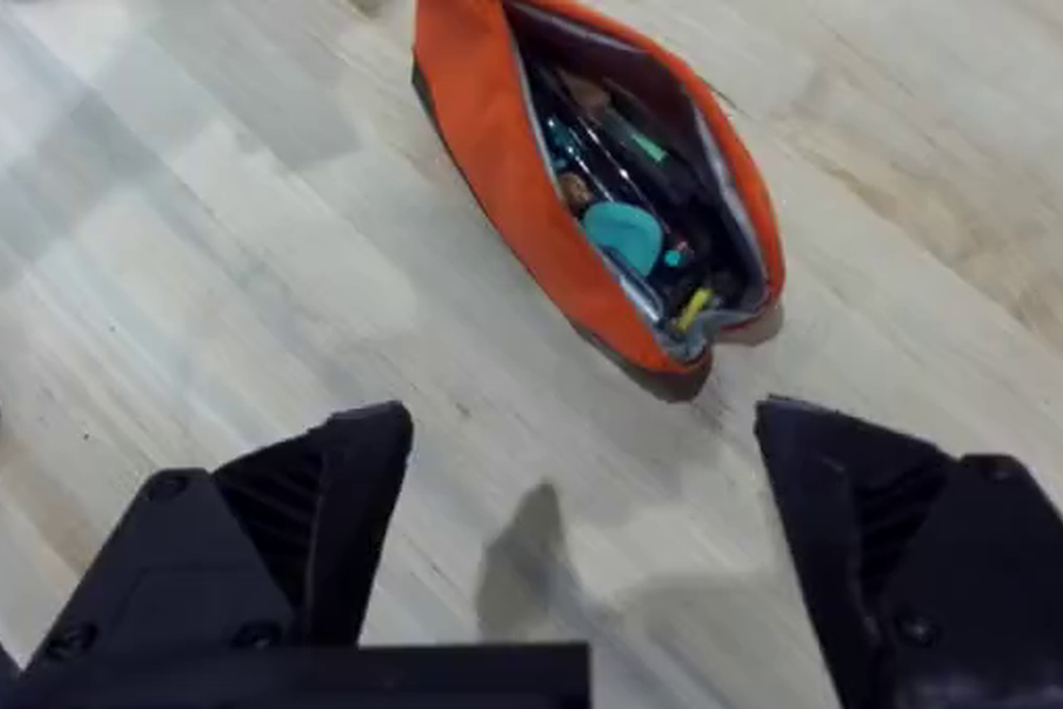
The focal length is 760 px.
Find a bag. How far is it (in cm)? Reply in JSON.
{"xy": [601, 176], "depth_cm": 35.8}
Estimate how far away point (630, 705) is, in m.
0.34
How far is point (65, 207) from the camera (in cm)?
42.1
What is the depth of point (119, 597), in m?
0.12
